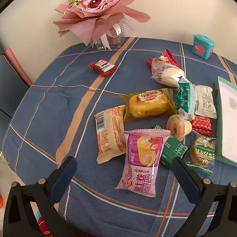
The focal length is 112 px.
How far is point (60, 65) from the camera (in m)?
0.40
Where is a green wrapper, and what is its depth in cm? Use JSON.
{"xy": [174, 150], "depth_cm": 15.9}
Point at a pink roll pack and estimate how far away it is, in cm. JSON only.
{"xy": [142, 162], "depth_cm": 13.7}
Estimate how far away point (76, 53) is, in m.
0.43
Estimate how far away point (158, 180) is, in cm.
16.2
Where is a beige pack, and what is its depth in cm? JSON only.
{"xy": [109, 135], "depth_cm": 17.6}
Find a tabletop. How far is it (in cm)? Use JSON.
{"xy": [51, 102], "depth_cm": 28.8}
